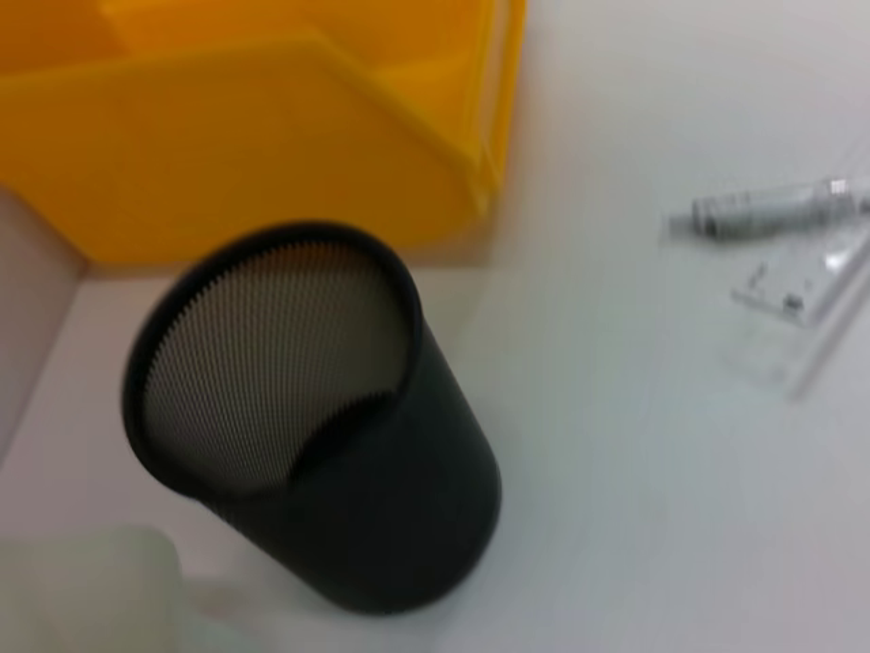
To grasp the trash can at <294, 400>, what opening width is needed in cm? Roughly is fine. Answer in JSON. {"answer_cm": 8}
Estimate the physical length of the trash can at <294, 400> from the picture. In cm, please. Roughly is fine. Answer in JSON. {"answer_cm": 13}
